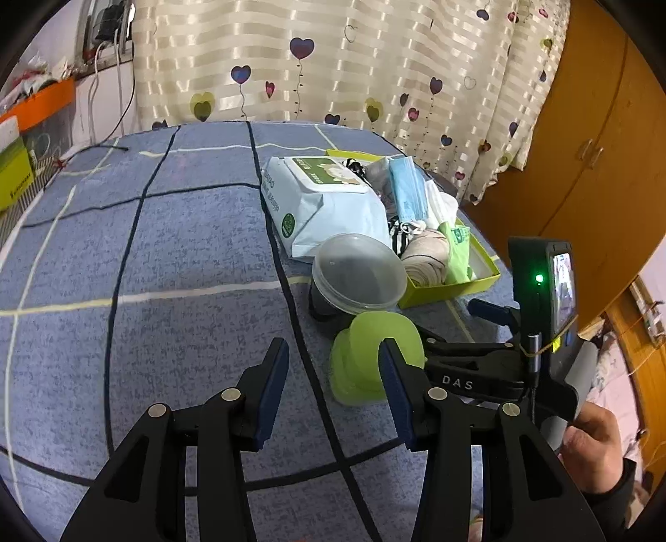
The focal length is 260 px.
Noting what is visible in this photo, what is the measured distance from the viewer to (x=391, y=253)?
0.199m

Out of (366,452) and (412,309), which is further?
(412,309)

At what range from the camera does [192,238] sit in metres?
0.236

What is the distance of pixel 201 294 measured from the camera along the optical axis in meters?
0.199

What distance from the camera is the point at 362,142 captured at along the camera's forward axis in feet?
1.729

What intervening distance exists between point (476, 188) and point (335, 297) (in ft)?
3.337

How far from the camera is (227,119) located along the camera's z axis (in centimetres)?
47.5

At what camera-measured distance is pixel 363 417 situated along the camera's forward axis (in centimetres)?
16.7

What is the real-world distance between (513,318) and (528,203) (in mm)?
887

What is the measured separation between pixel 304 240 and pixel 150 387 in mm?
172

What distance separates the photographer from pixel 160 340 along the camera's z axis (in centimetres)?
16.3

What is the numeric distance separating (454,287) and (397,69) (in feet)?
2.110

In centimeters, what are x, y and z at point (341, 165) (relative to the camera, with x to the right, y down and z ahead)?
(1.2, -13.1, 27.4)

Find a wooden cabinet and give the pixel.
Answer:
[603,138]

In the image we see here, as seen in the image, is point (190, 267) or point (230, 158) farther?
point (230, 158)

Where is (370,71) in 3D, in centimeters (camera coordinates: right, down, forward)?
(10.8, -57.4, 52.9)

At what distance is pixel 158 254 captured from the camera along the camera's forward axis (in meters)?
0.212

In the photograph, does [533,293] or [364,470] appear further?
[364,470]
